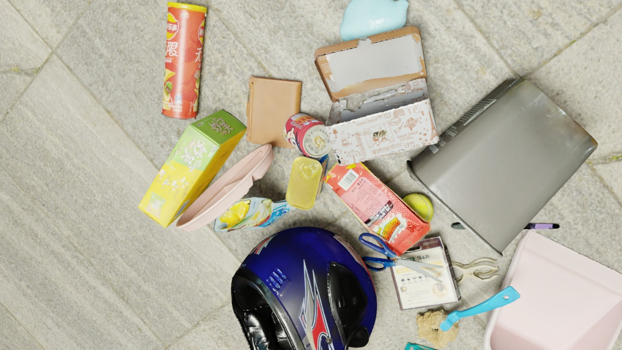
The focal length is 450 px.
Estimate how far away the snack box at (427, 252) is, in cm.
85.9
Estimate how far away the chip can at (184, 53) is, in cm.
86.3
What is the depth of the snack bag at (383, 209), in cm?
82.6
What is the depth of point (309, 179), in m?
0.832
